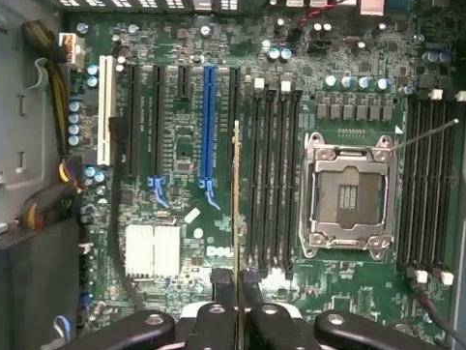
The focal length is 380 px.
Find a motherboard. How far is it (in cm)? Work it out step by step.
Location: (342, 101)
Edge pixels: (84, 158), (459, 169)
Size in pixels = √((459 − 84)² + (169 − 158)²) = 375 px
Physical size ≈ 30.7 cm
Distance from the camera = focal length × physical size ÷ size in pixels = 380 × 30.7 ÷ 375 = 31.1 cm
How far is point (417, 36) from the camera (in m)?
0.301
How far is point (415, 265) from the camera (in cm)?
30.5
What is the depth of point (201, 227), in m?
0.318
